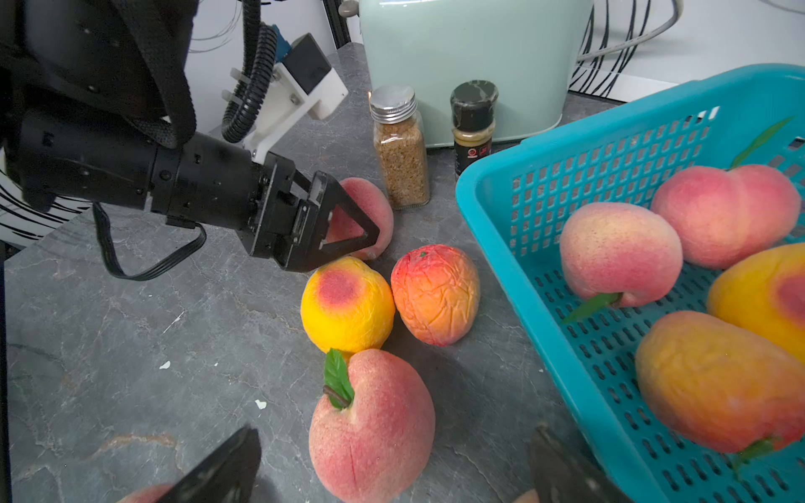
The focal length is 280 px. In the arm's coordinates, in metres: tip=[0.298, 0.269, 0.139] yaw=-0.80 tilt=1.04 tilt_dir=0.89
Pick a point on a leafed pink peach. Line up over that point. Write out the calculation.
Leafed pink peach: at (371, 426)
Where the gripper would land: (421, 423)
Gap right in the picture ≈ -0.026 m
Gap up in the picture ≈ -0.003 m
Picture right, in the arm's axes = (cos(yaw), sin(yaw)) = (cos(-0.80), sin(-0.80)) = (0.697, -0.717)
Picture up, in the arm's axes = (-sin(yaw), cos(yaw)) = (0.717, 0.697)
Move = gap right * picture right + gap up * picture up = -0.026 * (0.697, -0.717) + (-0.003) * (0.717, 0.697) = (-0.020, 0.017) m
New position = tip + move = (0.298, 0.269) + (-0.020, 0.017) = (0.278, 0.286) m
Length of the move = sqrt((-0.020)^2 + 0.017^2) = 0.026 m
Lined up already (within 0.02 m)? 0.026 >= 0.02, so no
